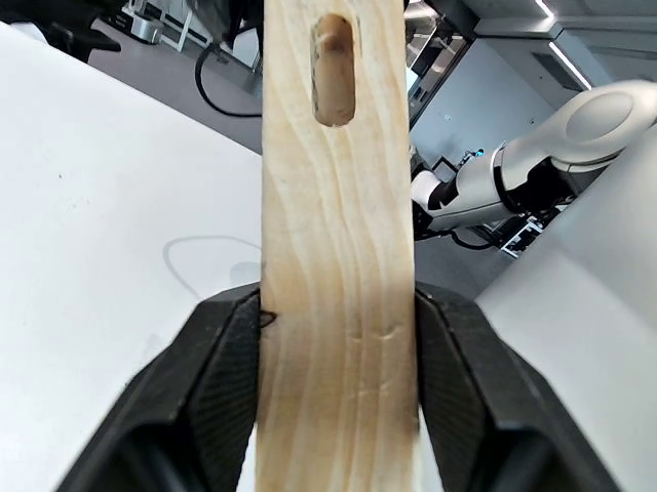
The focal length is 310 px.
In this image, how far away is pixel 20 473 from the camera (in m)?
0.150

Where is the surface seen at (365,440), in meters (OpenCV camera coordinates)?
(0.008, 0.043, 0.078)

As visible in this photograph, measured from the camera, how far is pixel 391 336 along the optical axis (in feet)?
0.267

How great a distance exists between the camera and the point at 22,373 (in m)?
0.180

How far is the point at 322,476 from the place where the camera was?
7.7cm

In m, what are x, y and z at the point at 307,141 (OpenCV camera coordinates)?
(-0.008, -0.035, 0.087)

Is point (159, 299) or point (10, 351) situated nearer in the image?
point (10, 351)

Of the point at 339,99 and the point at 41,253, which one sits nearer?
the point at 339,99

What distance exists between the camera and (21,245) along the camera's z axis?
0.234m

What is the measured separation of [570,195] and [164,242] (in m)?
0.399

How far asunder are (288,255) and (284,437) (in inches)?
1.81

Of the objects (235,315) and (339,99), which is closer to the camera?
(235,315)

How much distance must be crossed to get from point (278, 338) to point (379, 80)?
0.255 ft

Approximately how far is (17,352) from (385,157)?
24.4 cm

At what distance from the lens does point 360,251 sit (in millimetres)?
84

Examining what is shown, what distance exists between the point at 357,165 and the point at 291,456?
78 millimetres

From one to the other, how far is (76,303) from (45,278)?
30 mm

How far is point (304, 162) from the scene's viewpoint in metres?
0.086

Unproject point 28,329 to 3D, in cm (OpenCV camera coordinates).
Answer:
(-19.7, 4.0, 19.8)

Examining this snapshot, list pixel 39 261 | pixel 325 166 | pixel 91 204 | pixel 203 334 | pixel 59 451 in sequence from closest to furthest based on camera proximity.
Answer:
pixel 203 334, pixel 325 166, pixel 59 451, pixel 39 261, pixel 91 204

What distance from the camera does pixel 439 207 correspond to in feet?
1.100

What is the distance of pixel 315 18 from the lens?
0.090m

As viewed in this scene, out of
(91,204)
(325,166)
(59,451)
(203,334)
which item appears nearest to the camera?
(203,334)
